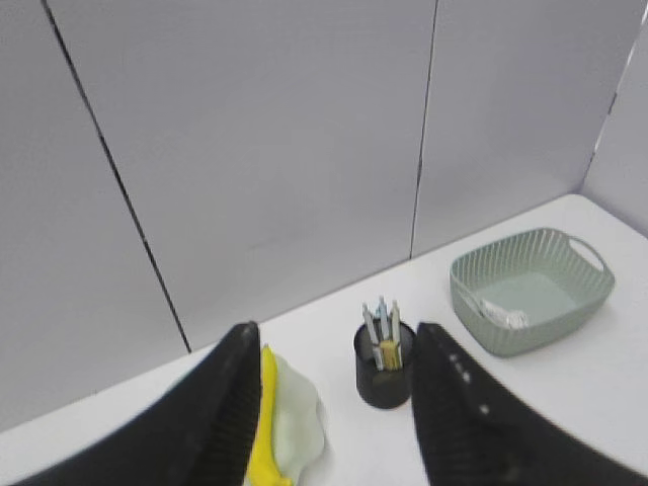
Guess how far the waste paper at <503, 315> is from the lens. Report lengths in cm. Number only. 74.2
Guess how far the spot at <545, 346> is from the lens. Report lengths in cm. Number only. 72.8
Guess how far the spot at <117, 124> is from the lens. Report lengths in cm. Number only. 49.8
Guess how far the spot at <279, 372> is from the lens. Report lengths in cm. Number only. 66.9
